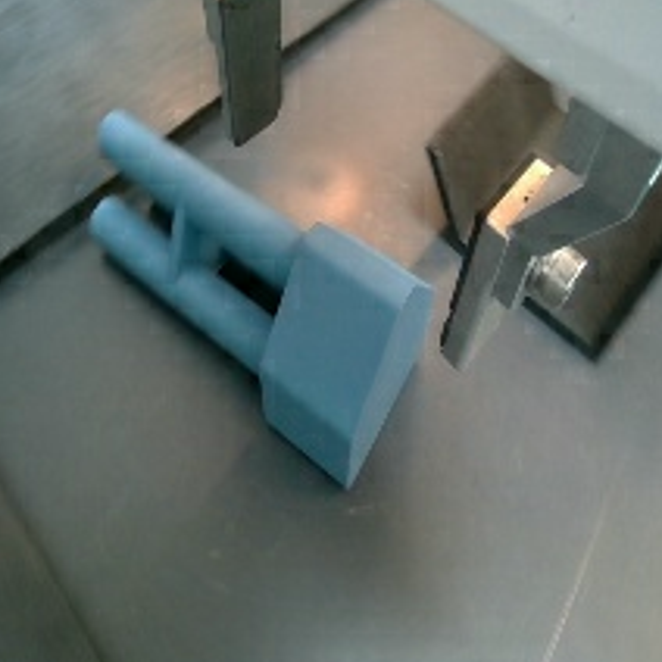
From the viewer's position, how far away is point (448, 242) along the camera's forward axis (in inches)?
10.18

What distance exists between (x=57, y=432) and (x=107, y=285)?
0.06 m

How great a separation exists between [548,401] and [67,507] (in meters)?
0.20

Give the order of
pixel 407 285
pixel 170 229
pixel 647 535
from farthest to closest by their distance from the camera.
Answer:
1. pixel 170 229
2. pixel 647 535
3. pixel 407 285

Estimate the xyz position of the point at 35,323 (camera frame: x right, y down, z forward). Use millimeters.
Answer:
(-133, -3, 215)

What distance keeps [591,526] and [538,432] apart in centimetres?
3.3

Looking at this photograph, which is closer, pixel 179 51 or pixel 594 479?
pixel 594 479

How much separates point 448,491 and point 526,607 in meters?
0.04

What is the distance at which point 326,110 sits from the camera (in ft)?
0.98

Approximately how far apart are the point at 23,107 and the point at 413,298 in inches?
7.63

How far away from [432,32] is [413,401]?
0.23 meters

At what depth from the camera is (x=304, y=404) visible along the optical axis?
6.82 inches

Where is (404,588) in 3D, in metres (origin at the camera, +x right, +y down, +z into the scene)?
(0.027, 0.070, 0.180)

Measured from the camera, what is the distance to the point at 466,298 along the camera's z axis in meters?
0.12

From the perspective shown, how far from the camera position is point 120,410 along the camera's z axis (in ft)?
0.66

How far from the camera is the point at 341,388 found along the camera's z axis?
0.548 feet

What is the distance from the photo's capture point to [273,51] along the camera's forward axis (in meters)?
0.16

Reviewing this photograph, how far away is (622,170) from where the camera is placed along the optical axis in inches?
3.37

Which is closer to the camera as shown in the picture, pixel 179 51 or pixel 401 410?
pixel 401 410

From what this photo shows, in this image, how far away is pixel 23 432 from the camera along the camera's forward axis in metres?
0.19

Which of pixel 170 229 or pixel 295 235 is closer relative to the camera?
pixel 295 235

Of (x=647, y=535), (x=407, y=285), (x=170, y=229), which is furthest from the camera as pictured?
(x=170, y=229)

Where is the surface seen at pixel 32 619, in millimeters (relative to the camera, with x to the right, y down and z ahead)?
(-92, 67, 148)
